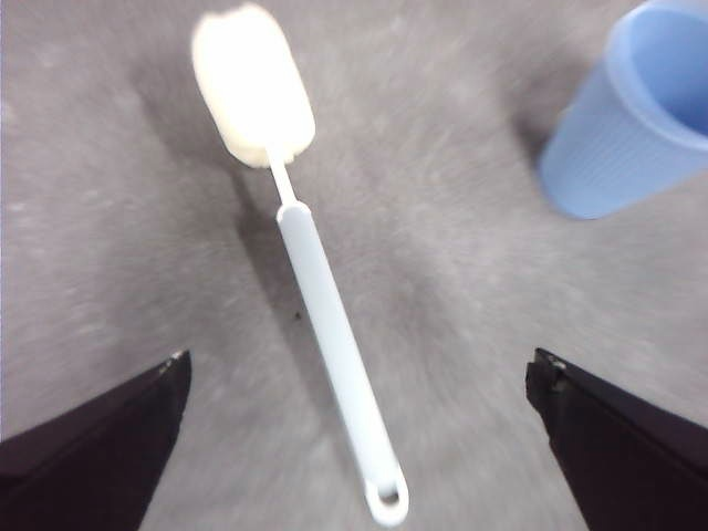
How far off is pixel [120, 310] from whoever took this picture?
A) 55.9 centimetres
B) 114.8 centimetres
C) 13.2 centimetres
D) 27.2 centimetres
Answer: D
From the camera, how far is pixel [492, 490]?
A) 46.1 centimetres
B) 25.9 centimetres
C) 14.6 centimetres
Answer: B
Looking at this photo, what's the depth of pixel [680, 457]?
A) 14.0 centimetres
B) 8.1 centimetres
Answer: B
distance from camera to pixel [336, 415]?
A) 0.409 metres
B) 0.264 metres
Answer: B
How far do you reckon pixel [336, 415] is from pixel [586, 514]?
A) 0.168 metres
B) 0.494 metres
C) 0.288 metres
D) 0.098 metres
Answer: A
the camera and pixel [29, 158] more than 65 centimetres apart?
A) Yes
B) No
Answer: B
